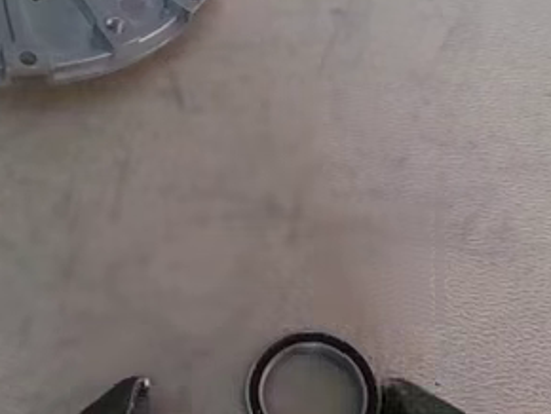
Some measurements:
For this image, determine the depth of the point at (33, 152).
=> Estimated at 11.7 centimeters.
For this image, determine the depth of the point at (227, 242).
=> Estimated at 11.8 centimeters.
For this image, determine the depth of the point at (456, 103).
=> Estimated at 14.2 centimeters.
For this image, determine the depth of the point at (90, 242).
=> Estimated at 11.3 centimeters.
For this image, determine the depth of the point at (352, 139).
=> Estimated at 13.3 centimeters.
